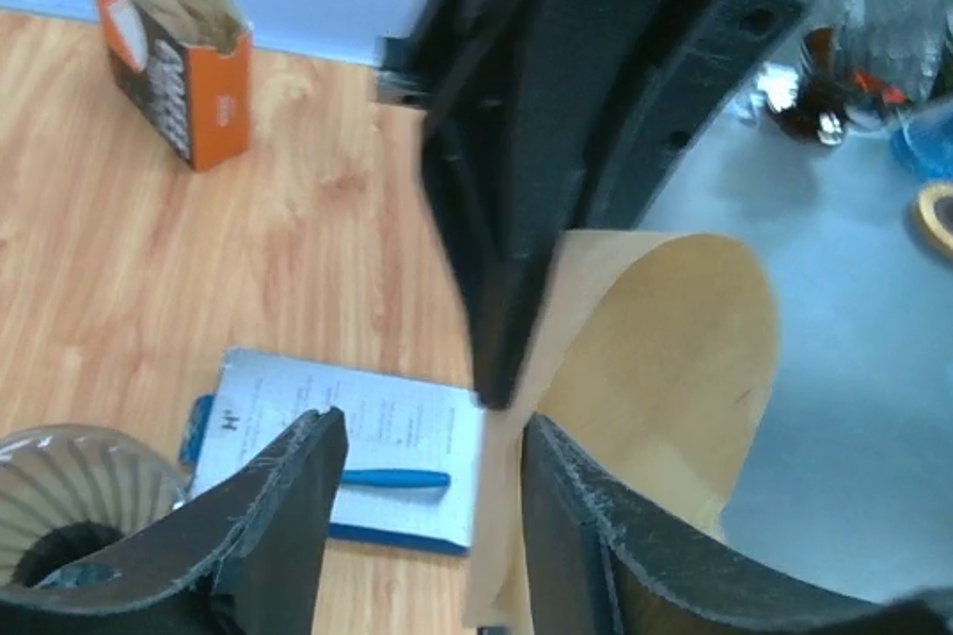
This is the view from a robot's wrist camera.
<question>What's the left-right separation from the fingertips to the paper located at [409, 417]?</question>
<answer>left by 15 mm</answer>
